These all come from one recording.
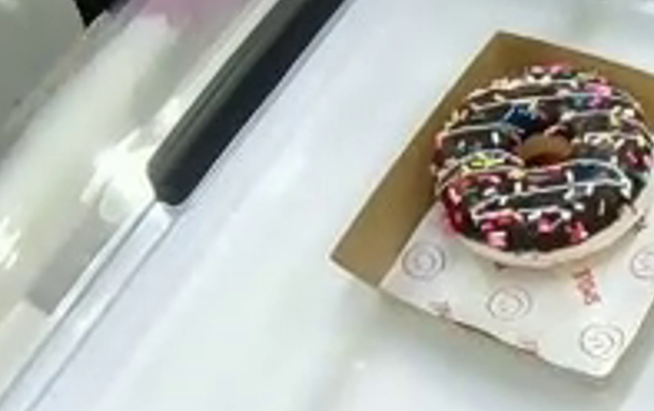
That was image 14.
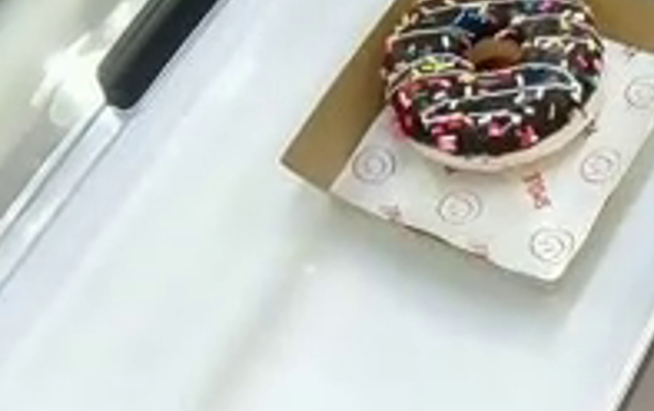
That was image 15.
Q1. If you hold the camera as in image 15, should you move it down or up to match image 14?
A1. up

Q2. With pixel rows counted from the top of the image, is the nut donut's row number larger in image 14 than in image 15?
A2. yes

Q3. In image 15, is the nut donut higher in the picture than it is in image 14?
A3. yes

